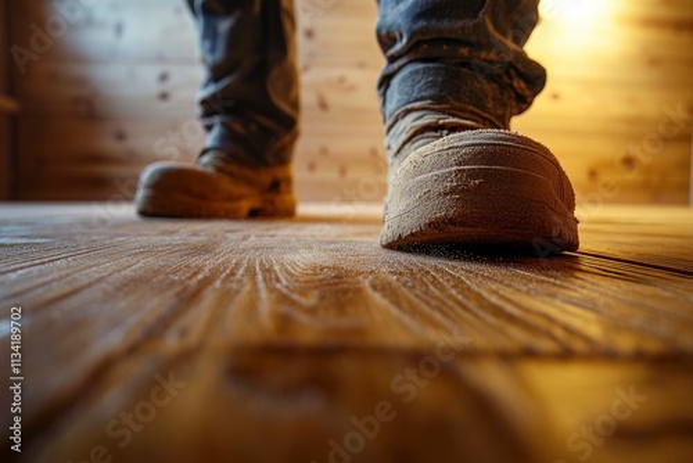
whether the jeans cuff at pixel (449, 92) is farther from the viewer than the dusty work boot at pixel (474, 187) Yes.
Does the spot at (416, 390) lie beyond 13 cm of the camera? Yes.
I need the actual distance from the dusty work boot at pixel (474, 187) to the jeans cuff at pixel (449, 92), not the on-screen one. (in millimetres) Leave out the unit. 170
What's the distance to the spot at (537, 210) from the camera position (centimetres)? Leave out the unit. 44.6
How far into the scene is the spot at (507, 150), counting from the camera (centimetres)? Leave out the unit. 45.6
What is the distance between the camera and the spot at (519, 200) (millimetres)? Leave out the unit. 444
